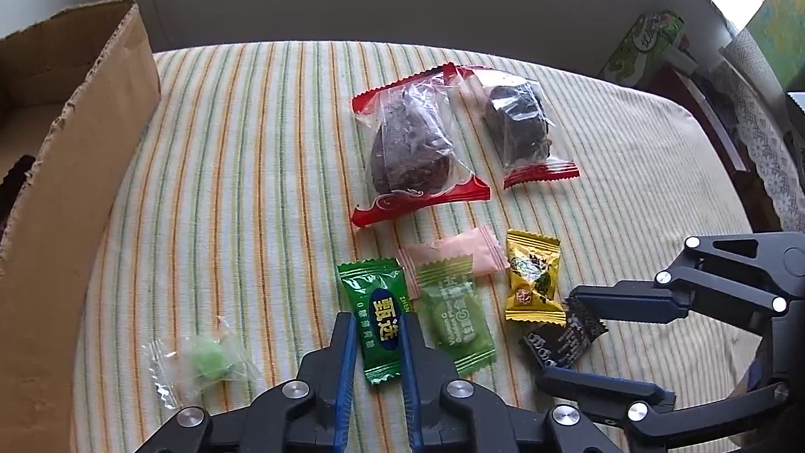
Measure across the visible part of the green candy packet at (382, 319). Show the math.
Actual size ≈ 4.5 cm
Edge pixels: (367, 259), (397, 375)
Apparent size = √((397 - 367)² + (375 - 259)²) = 120 px
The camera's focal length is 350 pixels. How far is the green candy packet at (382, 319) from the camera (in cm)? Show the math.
Depth = focal length × actual size / apparent size = 350 × 4.5 / 120 = 13.1 cm
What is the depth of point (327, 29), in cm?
55.4
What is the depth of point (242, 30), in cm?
51.2
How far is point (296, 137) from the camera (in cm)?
15.8
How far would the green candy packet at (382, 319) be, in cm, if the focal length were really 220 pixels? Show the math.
Depth = focal length × actual size / apparent size = 220 × 4.5 / 120 = 8.2 cm
